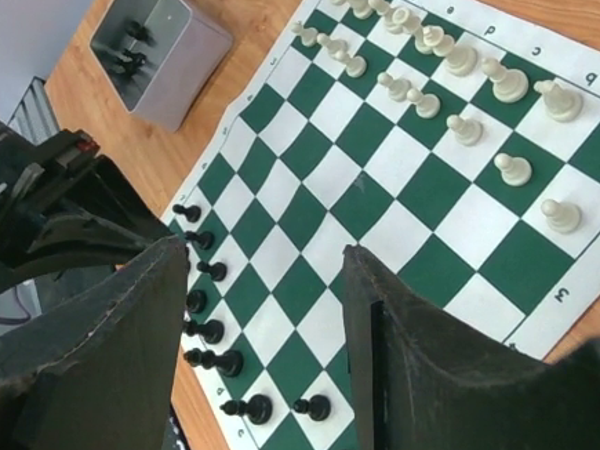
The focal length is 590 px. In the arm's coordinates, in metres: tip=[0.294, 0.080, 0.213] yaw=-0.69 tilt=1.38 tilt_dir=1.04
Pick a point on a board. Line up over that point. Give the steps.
Board: at (326, 173)
Spot straight below the gripper: (542, 355)
Gap right in the image ~ -0.128 m
Gap up in the image ~ 0.141 m
Image right, in the arm's axes = (cos(yaw), sin(yaw)) = (cos(-0.69), sin(-0.69)) = (0.771, -0.637)
Image up, in the arm's axes = (-sin(yaw), cos(yaw)) = (0.637, 0.771)
Move = gap right * image right + gap up * image up = -0.128 * (0.771, -0.637) + 0.141 * (0.637, 0.771) = (-0.009, 0.190) m
Target = tip + move = (0.294, 0.080) + (-0.009, 0.190) = (0.285, 0.270) m
Distance to move = sqrt((-0.009)**2 + 0.190**2) = 0.190 m
Already lined up (within 0.02 m)? 0.190 >= 0.02, so no
